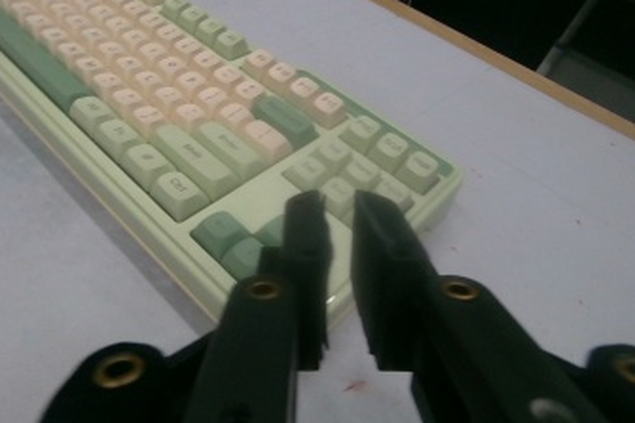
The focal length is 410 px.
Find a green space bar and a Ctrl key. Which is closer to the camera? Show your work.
Green space bar: pixel (33, 57), depth ≈ 22.8 cm
Ctrl key: pixel (175, 192), depth ≈ 18.1 cm
Depths: 18.1 < 22.8
Answer: Ctrl key
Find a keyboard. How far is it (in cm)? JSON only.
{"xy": [198, 129], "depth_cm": 21.1}
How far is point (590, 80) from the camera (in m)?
1.399
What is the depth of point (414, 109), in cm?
32.9
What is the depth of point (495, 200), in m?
0.272
